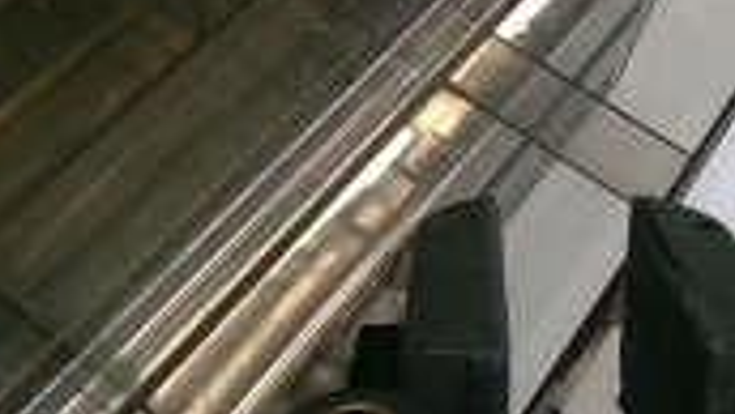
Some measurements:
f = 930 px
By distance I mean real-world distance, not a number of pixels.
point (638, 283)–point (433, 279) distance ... 0.022 m
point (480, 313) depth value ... 0.084 m
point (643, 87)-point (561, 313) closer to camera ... point (561, 313)
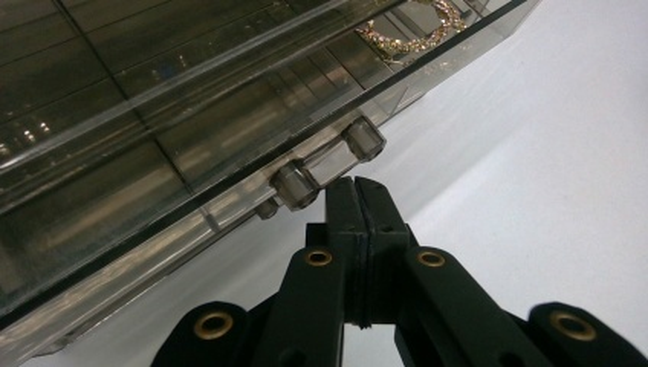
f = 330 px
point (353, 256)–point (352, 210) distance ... 0.014 m
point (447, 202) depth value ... 0.197 m
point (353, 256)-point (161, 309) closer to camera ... point (353, 256)
